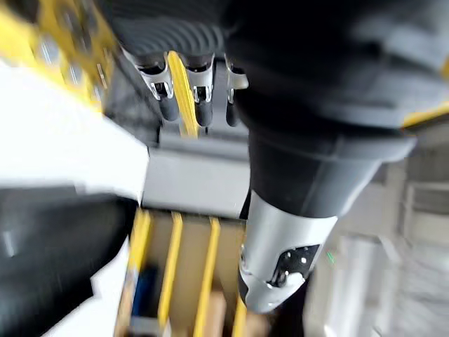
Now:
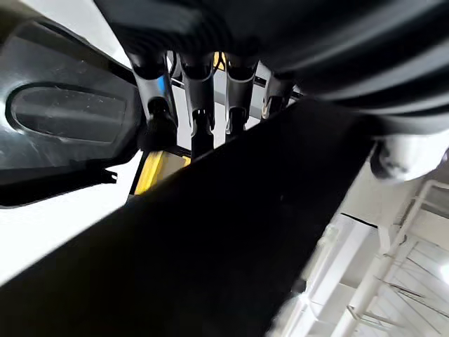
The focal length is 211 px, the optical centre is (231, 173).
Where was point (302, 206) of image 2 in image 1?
on the gripper
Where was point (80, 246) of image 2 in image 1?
on the gripper
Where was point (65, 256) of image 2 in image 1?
on the gripper
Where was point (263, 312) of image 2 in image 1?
on the gripper
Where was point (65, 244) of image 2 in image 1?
on the gripper
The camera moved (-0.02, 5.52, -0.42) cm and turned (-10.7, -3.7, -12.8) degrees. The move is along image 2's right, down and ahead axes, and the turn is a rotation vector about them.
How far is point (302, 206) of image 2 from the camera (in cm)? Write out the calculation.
In image 1: it moves with the camera, so can't triangulate
Estimated depth ≈ 5.3 cm
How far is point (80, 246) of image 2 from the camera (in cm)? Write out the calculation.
In image 1: it moves with the camera, so can't triangulate
Estimated depth ≈ 4.5 cm
